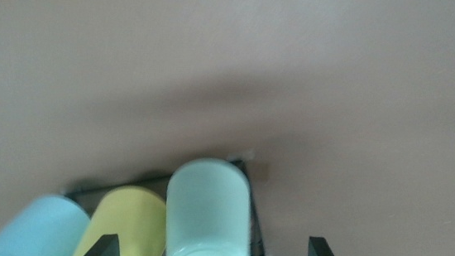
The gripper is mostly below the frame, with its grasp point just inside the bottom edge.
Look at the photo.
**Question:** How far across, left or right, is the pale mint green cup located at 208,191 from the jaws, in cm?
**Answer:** left: 1.1 cm

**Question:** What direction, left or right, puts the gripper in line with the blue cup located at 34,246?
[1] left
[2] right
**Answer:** [1]

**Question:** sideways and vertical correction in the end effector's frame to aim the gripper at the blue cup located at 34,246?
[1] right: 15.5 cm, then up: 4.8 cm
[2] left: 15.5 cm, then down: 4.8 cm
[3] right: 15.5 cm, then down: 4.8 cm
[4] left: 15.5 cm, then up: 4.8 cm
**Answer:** [2]

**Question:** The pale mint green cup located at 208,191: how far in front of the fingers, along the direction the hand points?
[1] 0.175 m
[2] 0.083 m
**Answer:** [2]

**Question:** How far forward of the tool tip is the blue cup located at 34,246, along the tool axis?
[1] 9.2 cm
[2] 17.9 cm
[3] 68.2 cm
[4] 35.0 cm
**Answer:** [1]

